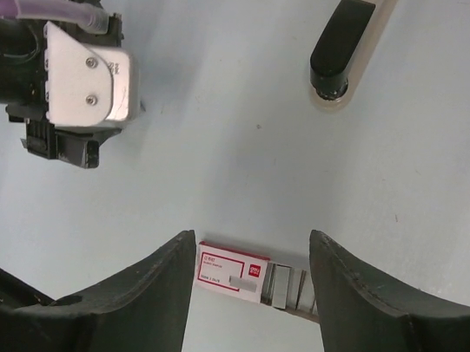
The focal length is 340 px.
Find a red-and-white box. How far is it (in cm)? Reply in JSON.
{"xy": [234, 273], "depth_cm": 29.9}
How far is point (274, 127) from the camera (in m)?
0.308
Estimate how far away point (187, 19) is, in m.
0.343
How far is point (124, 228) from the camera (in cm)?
34.9
